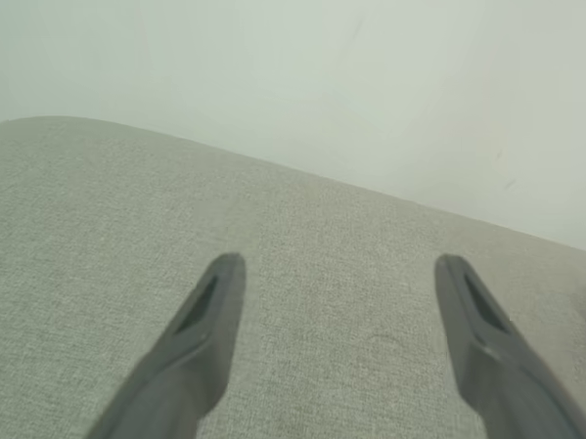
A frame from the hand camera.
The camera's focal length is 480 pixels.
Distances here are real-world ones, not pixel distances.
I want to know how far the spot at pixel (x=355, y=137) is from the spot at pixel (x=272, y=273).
Around 0.388 meters.
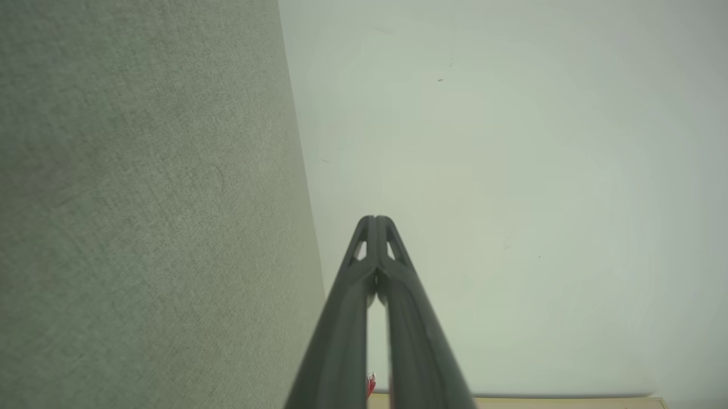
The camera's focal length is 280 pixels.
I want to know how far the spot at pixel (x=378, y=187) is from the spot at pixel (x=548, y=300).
Around 0.610 meters.
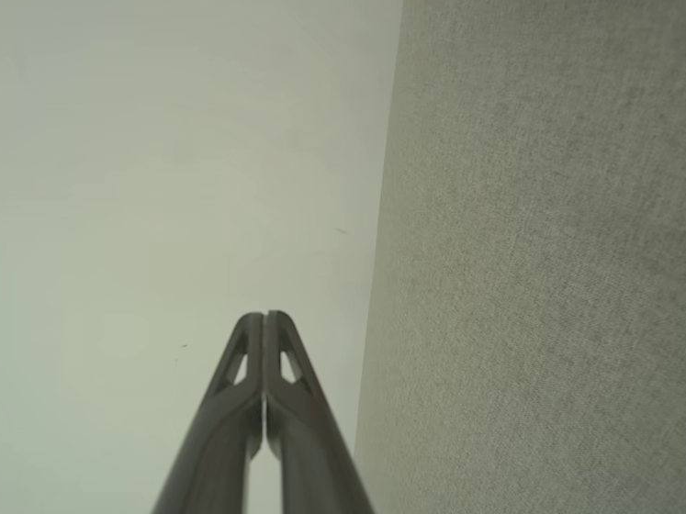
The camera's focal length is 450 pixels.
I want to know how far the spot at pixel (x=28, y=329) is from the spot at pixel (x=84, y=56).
Around 0.336 meters.
